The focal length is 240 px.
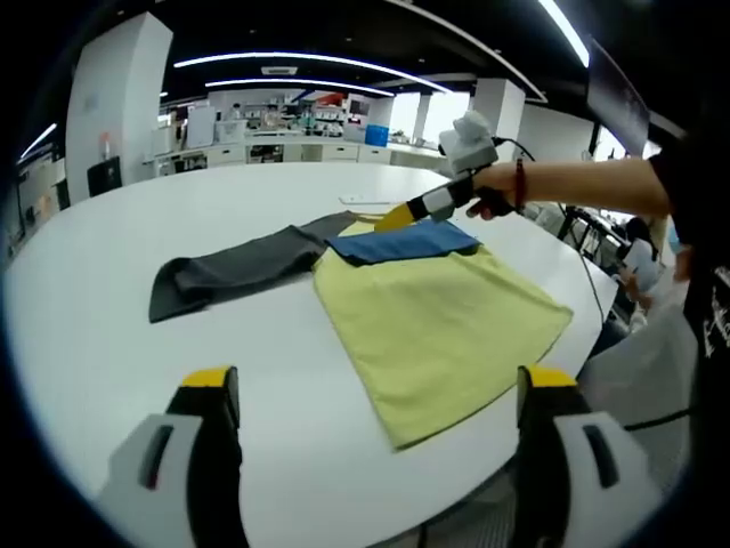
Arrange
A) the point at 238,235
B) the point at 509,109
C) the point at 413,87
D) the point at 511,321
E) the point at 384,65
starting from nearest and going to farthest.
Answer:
the point at 511,321
the point at 238,235
the point at 509,109
the point at 384,65
the point at 413,87

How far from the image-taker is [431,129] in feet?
18.515

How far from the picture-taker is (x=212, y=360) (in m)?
0.177

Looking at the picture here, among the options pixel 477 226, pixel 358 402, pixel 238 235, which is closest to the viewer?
pixel 358 402

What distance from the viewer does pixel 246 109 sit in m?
4.678

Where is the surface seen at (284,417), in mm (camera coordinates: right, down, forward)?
(-72, 117, 153)

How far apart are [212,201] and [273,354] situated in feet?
1.673

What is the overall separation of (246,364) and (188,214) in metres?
0.455

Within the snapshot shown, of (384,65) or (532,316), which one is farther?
(384,65)

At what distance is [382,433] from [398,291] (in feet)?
0.614

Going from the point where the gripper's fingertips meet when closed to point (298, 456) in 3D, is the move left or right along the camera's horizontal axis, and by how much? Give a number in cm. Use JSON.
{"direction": "left", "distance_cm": 5.4}

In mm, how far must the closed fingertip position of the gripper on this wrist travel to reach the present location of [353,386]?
86

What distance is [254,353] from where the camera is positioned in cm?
19.8

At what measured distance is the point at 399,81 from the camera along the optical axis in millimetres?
5449

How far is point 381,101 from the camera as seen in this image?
612.0cm

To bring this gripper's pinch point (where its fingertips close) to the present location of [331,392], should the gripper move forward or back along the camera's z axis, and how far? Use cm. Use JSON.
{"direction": "forward", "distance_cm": 5.8}

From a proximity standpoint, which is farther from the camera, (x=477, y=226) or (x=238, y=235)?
(x=477, y=226)

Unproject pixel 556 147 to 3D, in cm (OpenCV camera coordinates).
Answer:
(380.5, -254.9, 351.9)

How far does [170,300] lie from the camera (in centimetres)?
21.3

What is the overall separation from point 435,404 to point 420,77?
6602 millimetres

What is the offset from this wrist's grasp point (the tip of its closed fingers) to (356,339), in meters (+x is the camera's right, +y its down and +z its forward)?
(-0.017, 0.021, 0.112)

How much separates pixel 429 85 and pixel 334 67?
2.562 meters

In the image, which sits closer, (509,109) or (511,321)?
(511,321)

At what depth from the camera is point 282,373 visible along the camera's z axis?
18.8cm

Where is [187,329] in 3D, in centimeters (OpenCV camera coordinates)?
(-20.4, 6.6, 19.5)

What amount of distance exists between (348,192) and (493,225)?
0.440 metres

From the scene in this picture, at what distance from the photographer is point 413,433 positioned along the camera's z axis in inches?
6.24
